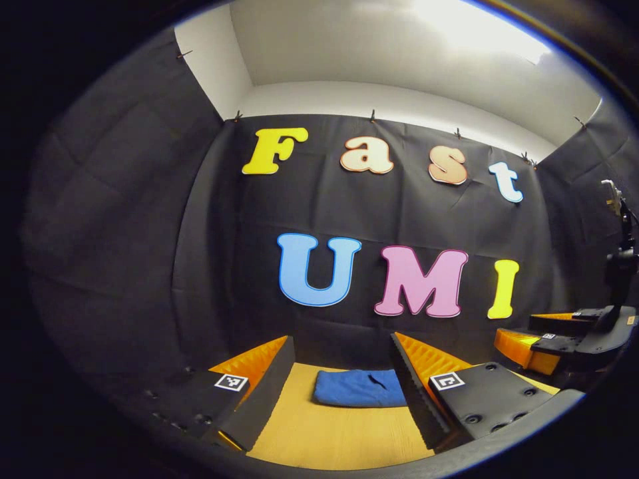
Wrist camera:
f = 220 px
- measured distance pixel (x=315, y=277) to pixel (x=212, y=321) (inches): 21
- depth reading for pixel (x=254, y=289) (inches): 31
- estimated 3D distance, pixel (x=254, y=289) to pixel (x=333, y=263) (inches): 13
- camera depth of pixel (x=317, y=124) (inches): 35
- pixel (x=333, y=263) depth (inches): 30
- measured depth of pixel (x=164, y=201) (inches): 26
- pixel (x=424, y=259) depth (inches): 28
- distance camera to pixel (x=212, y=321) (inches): 31
